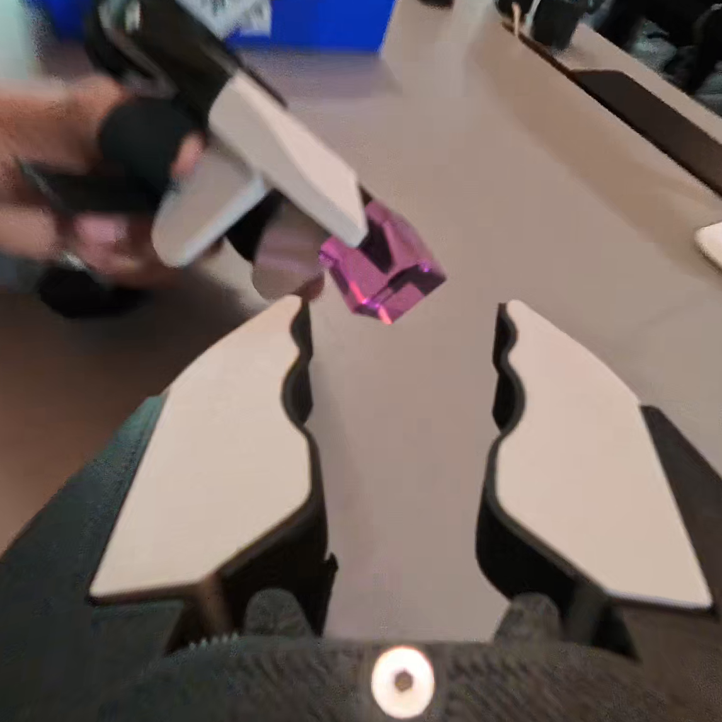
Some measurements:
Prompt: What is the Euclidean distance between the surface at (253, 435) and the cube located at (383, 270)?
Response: approx. 6.9 cm

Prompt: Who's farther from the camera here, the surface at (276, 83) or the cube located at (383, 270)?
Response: the surface at (276, 83)

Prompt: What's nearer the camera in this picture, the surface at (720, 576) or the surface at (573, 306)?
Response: the surface at (720, 576)

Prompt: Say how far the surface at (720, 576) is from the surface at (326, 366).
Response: approx. 19.6 cm

